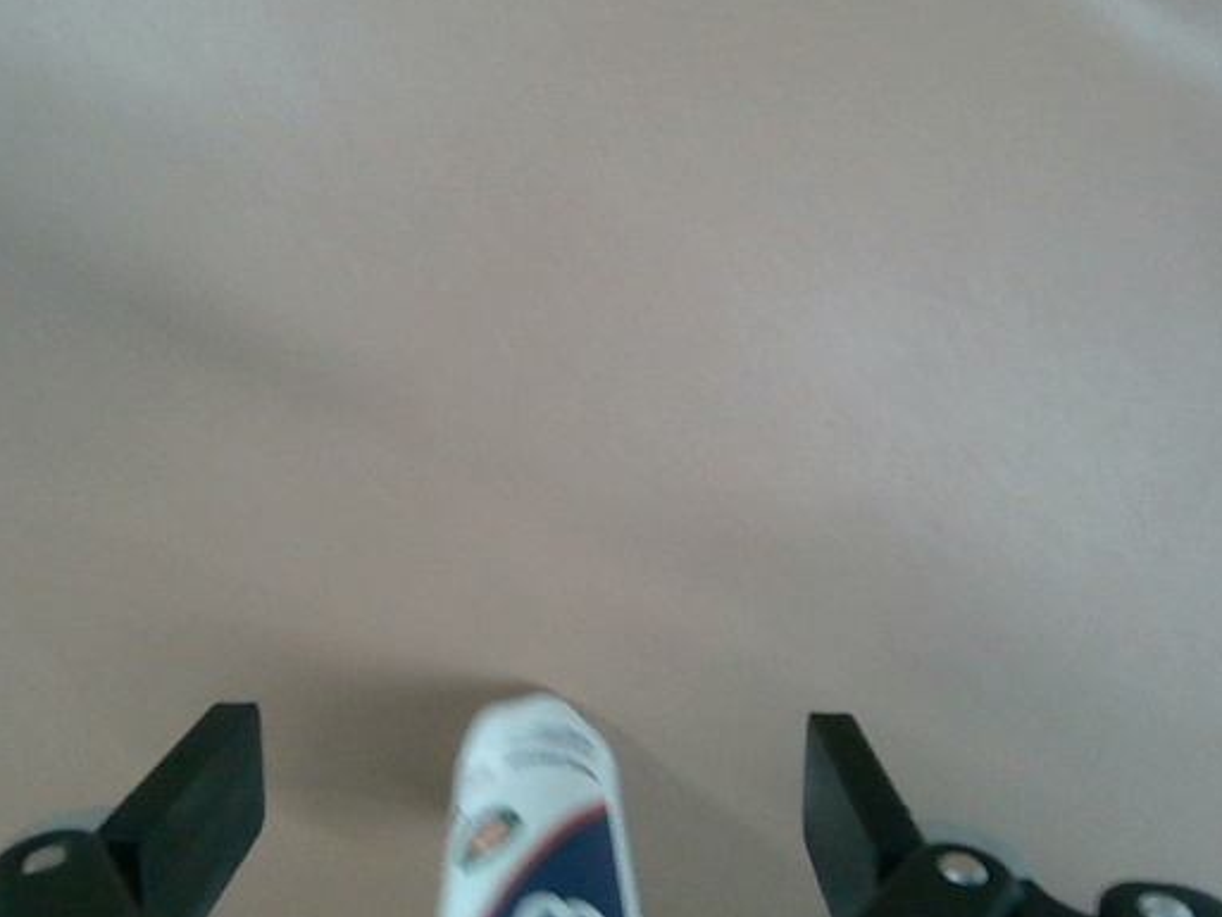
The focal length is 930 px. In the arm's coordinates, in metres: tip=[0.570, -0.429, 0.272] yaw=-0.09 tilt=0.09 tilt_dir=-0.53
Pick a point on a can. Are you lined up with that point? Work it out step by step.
Can: at (541, 899)
Going straight down, the gripper lands at: (526, 475)
Error right in the image ≈ 0.000 m
Error up in the image ≈ -0.114 m
Image right, in the arm's axes = (cos(yaw), sin(yaw)) = (cos(-0.09), sin(-0.09)) = (0.996, -0.090)
Image up, in the arm's axes = (-sin(yaw), cos(yaw)) = (0.090, 0.996)
Move = error right × image right + error up × image up = 0.000 × (0.996, -0.090) + (-0.114) × (0.090, 0.996) = (-0.010, -0.114) m
Target = tip + move = (0.570, -0.429) + (-0.010, -0.114) = (0.560, -0.543) m
Distance to move = √((-0.010)² + (-0.114)²) = 0.114 m
Lined up (within 0.02 m)? 0.114 ≥ 0.02, so no
